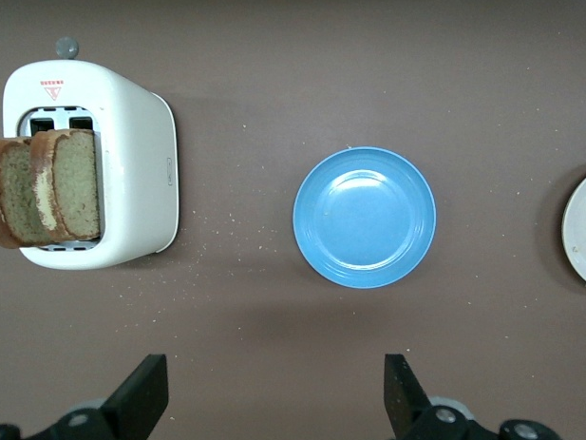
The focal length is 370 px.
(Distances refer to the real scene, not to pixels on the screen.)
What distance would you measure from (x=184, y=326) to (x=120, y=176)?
0.895 ft

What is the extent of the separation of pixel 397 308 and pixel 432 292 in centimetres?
5.7

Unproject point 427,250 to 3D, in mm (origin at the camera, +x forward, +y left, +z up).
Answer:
(508, -188, -42)

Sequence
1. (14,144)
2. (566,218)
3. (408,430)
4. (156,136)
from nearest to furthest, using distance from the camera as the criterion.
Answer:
(408,430) → (14,144) → (156,136) → (566,218)

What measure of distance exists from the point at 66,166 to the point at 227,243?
0.252 m

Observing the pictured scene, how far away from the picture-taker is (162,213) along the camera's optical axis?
1.563 ft

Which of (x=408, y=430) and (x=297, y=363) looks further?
(x=297, y=363)

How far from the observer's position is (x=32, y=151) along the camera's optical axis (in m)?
0.311

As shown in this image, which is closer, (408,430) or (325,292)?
(408,430)

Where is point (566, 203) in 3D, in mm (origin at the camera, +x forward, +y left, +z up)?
(519, -395, 23)

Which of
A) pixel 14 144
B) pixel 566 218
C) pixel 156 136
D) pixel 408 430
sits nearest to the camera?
pixel 408 430

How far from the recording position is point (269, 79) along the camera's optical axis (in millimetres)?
525

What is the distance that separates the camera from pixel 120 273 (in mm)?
559

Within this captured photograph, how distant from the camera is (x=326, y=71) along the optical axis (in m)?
0.521

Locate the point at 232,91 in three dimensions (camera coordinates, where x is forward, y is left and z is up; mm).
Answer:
(529, 87, 184)

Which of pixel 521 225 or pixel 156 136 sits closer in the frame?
pixel 156 136

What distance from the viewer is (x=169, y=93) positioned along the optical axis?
533 millimetres

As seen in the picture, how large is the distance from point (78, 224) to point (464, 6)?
21.96 inches

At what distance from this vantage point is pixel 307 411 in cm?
56.4

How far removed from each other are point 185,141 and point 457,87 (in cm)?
39.6

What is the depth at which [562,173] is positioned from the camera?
51.6 cm

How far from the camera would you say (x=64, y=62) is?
0.381 m

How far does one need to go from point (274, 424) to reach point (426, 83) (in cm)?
55.9
